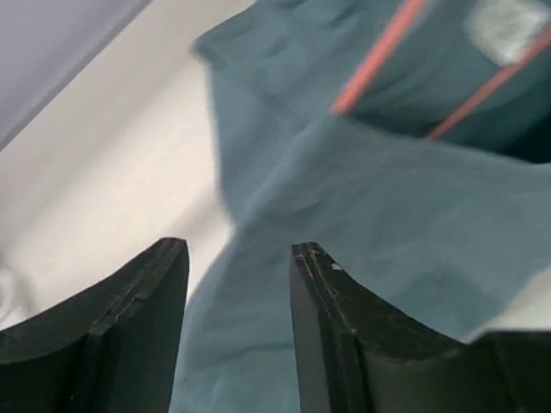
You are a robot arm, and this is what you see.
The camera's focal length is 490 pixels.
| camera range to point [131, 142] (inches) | 21.7 |
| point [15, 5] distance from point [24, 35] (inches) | 1.5 |
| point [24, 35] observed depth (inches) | 22.5 |
